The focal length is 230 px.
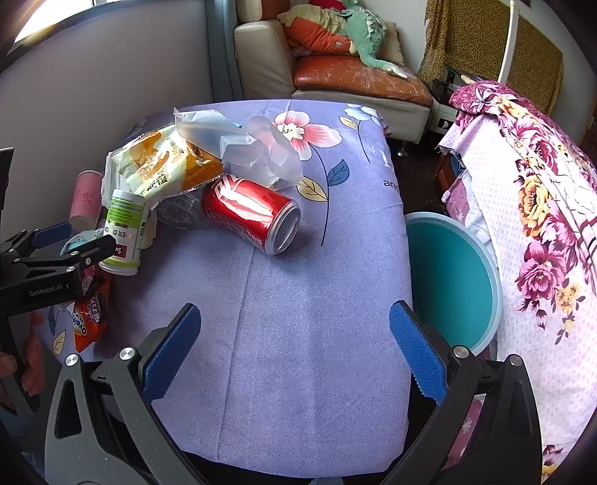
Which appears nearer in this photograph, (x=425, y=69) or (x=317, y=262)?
(x=317, y=262)

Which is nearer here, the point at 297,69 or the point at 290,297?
the point at 290,297

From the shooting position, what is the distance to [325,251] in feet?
0.761

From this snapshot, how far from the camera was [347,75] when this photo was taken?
0.785 m

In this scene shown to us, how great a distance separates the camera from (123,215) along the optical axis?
0.624 ft

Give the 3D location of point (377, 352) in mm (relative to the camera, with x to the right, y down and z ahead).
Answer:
(71, 98, 174)

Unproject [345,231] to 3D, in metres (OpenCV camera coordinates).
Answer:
(0.055, -0.009, 0.244)

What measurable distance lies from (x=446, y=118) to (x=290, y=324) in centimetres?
141.6

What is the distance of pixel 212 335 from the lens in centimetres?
18.8

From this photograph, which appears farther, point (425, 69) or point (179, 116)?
point (425, 69)

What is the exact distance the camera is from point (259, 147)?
196 millimetres

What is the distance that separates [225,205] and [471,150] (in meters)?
0.616

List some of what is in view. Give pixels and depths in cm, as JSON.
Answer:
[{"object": "red cola can", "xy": [252, 215], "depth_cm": 19.8}, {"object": "teal bin", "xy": [458, 284], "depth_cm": 34.8}, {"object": "tabletop", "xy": [318, 336], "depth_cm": 18.6}]

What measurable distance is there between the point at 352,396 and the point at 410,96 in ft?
3.498

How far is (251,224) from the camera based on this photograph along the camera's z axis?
19.9 centimetres

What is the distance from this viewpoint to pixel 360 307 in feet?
0.649

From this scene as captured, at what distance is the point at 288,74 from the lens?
802 millimetres

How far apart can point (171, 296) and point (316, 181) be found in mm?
221
